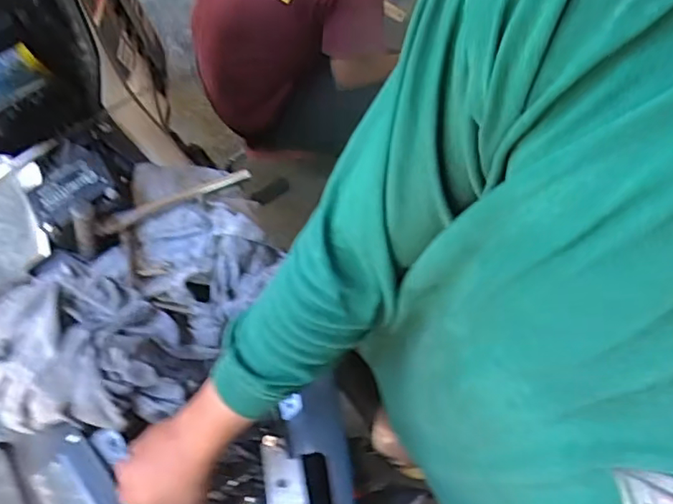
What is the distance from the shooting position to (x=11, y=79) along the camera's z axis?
70.6cm

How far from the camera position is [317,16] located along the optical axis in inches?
46.76

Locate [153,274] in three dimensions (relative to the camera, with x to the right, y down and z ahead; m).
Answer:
(-0.246, 0.031, 0.762)

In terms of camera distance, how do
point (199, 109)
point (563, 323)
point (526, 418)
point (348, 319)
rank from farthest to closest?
point (199, 109)
point (348, 319)
point (526, 418)
point (563, 323)

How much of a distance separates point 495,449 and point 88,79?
0.70m

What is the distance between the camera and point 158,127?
0.97 metres

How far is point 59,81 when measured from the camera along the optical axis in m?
0.76

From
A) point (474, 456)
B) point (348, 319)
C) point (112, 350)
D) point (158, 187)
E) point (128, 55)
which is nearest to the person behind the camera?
point (474, 456)

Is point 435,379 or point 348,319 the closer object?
point 435,379

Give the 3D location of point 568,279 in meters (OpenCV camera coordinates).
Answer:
(0.097, 0.012, 0.233)

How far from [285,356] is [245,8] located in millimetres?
951

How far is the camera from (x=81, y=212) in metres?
0.72

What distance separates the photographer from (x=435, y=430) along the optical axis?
0.44 m

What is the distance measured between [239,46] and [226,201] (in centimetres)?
56.4

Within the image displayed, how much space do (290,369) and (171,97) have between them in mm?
1419

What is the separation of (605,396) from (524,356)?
4.8 centimetres

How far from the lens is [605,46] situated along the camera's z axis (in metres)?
0.19

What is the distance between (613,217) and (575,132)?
0.04m

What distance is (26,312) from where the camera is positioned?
2.386 feet

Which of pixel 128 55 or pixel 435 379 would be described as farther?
pixel 128 55

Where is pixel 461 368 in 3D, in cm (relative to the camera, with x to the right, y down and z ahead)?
(8.0, 7.5, 35.7)

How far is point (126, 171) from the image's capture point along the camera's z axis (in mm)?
856
